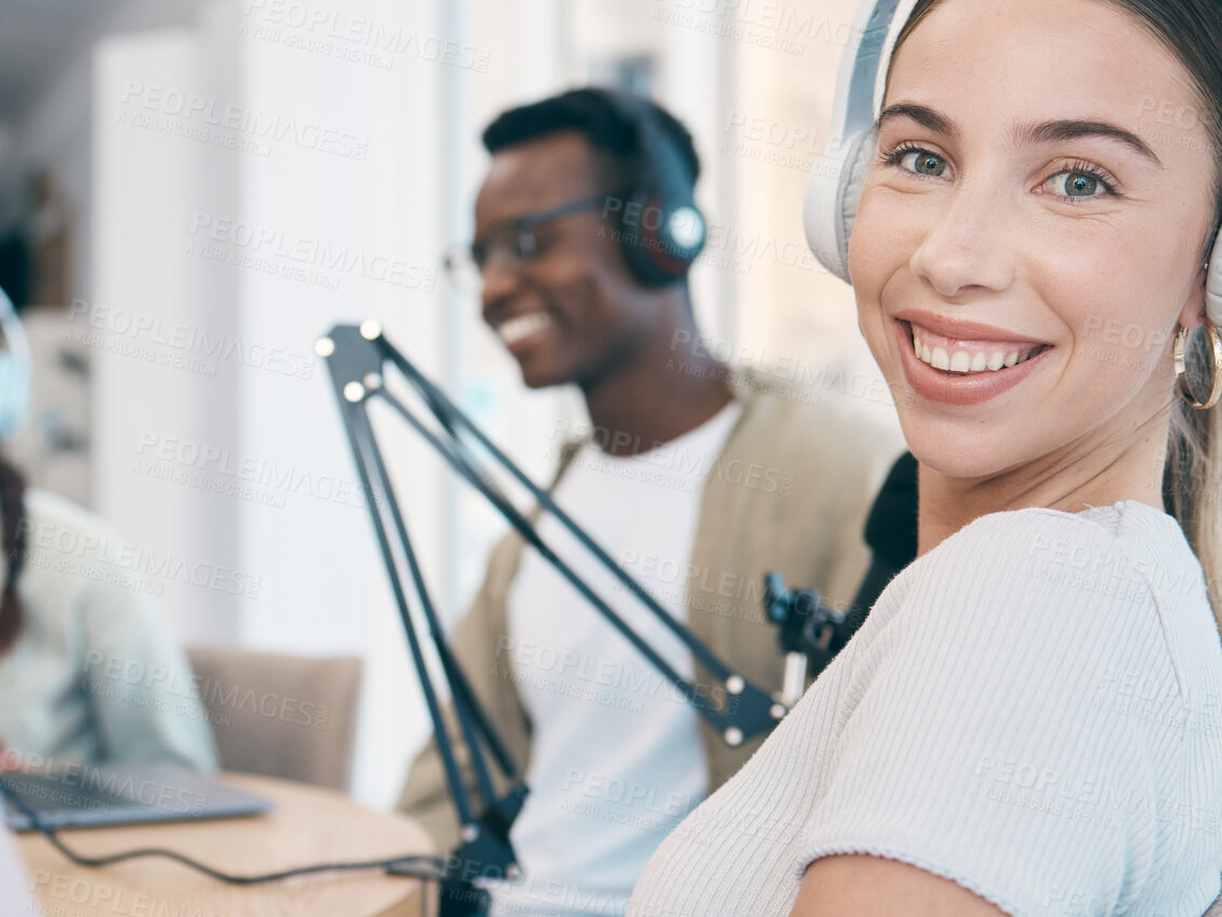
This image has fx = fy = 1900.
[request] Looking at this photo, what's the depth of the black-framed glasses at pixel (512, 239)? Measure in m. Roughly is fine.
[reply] 1.61
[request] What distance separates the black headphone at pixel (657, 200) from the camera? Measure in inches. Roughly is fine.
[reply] 62
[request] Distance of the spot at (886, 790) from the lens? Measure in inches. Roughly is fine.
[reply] 33
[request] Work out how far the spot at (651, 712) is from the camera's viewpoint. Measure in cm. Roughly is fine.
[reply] 149
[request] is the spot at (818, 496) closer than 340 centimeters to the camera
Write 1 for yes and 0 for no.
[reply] 1
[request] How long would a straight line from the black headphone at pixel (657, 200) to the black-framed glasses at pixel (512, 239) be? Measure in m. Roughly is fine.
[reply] 0.13
